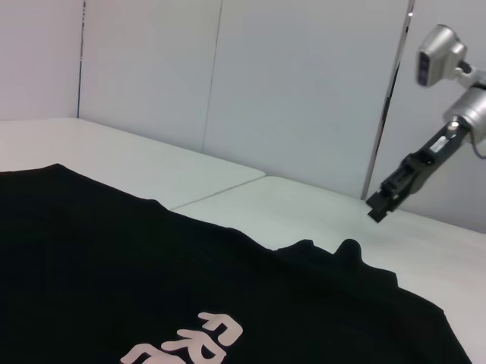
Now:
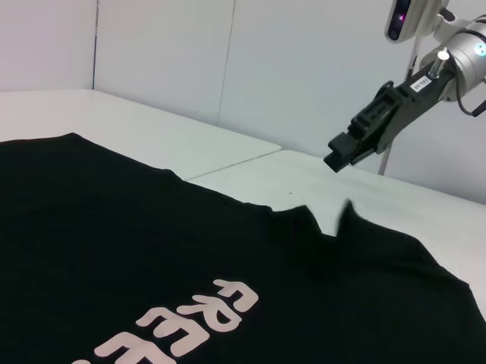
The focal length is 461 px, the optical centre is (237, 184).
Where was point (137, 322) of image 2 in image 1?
[122, 360]
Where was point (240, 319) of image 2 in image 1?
[224, 353]
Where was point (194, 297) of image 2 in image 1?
[178, 332]
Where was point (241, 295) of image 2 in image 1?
[225, 328]
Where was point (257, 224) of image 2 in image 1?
[242, 254]
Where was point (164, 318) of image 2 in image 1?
[149, 355]
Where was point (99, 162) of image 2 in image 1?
[83, 193]
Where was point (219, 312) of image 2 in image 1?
[203, 346]
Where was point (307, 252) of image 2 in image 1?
[291, 281]
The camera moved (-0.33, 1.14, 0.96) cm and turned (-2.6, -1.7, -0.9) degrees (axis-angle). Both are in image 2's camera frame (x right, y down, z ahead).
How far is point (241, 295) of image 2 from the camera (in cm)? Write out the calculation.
Match in image 1: (225, 328)
Lens distortion: small
Corrected for the turn = (225, 328) rotated by (2.6, 1.7, 0.9) degrees = (237, 305)
Shift in y = 305 − 295 = 10 px
Pixels from centre = 305 − 184 = 121 px
Depth = (focal length × move down − pixels from centre × move ahead) ÷ shift = (461 × 1.14 − 121 × 0.96) ÷ 10 = (525.54 − 116.16) ÷ 10 = 409.38 ÷ 10 = 40.9 cm
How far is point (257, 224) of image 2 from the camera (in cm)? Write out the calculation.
Match in image 1: (242, 254)
Lens distortion: small
Corrected for the turn = (242, 254) rotated by (2.6, 1.7, 0.9) degrees = (255, 233)
Shift in y = 233 − 224 = 9 px, too small to triangulate
Depth by eye ≈ 55.0 cm
